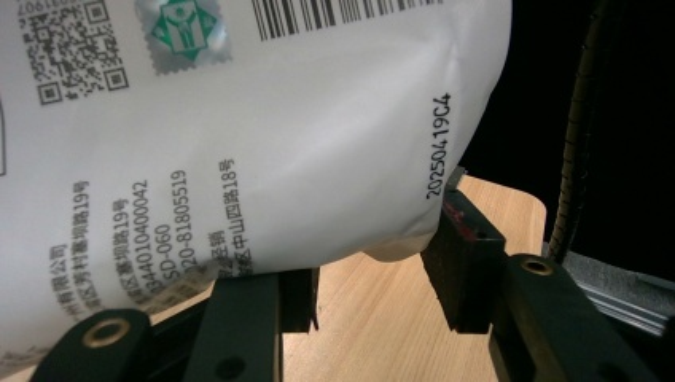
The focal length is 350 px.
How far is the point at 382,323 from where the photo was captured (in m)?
0.21

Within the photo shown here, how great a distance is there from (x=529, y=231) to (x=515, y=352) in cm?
25.8

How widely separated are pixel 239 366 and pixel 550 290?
56mm

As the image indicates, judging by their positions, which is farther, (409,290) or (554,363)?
(409,290)

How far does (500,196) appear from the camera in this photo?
0.34 metres

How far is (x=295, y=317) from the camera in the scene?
7.7 cm

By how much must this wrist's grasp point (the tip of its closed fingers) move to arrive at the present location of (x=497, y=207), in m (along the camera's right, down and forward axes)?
(0.140, 0.009, 0.208)

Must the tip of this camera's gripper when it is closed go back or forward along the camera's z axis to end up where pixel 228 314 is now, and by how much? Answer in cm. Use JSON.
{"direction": "back", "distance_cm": 5.5}

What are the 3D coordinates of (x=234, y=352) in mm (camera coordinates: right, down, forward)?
(-15, 24, 50)

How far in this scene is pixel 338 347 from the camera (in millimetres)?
198

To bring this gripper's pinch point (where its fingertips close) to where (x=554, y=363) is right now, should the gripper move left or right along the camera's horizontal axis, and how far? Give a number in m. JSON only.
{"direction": "right", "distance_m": 0.021}

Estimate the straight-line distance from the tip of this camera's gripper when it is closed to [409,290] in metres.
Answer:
0.14

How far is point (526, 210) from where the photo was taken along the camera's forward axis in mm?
319

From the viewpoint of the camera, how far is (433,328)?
0.691 feet

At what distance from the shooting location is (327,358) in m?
0.19

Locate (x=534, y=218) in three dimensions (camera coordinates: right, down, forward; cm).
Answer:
(17.8, 2.6, 30.8)

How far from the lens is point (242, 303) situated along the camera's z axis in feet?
0.20

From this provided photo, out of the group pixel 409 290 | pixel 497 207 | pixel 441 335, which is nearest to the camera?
pixel 441 335

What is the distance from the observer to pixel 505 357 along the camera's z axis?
2.77 inches

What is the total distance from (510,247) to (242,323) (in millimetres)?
271

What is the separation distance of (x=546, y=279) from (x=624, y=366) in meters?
0.02

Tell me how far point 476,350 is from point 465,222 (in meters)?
0.16

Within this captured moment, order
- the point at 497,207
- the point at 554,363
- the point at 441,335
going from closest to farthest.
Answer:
the point at 554,363 < the point at 441,335 < the point at 497,207

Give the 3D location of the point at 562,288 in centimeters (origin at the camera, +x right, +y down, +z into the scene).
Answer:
(4.2, 1.8, 6.4)

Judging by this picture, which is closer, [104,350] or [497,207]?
[104,350]

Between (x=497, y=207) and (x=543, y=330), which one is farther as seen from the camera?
(x=497, y=207)
